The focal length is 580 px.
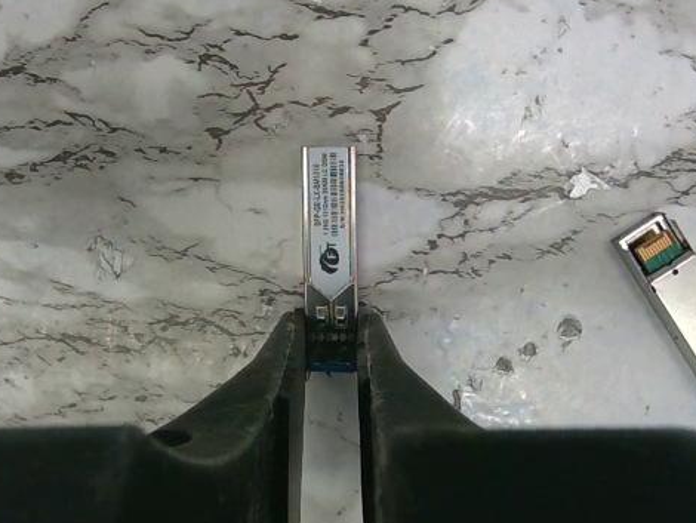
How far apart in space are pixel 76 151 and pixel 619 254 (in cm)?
14.2

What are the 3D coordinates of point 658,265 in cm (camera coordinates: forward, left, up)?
(14.0, -7.6, -0.1)

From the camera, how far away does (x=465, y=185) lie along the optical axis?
0.15 m

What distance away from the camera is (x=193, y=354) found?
0.513ft

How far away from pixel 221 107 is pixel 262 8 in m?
0.03

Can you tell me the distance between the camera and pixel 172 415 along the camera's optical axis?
15.9 centimetres

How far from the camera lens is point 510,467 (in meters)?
0.03

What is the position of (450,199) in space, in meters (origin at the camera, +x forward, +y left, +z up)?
(0.147, -0.026, 0.016)

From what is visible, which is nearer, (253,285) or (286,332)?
(286,332)

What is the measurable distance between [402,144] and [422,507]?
12.0 cm

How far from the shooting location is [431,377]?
0.15 m

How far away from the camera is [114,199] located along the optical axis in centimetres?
15.1

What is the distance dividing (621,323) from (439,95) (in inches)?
2.98

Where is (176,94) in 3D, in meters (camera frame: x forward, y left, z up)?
(0.146, 0.043, 0.042)

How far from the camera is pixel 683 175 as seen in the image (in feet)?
0.47

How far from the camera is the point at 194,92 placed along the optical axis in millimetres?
146

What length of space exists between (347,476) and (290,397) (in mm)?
72

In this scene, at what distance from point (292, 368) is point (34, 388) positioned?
9.2cm

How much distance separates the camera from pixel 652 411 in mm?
153
